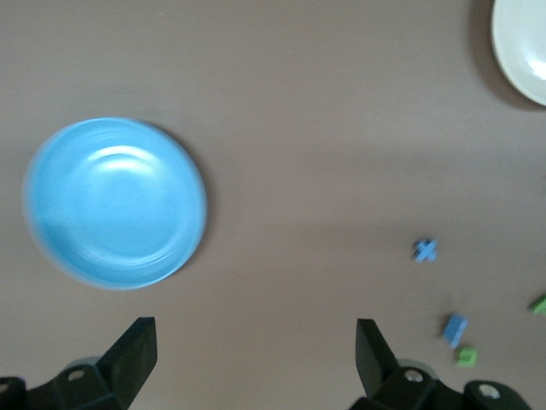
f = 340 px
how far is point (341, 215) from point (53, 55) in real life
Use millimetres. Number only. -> 372
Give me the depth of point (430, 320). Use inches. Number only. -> 18
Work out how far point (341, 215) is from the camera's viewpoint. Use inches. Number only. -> 16
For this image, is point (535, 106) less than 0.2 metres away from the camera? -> no
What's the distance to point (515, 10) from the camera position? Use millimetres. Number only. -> 364
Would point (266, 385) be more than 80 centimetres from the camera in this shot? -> no
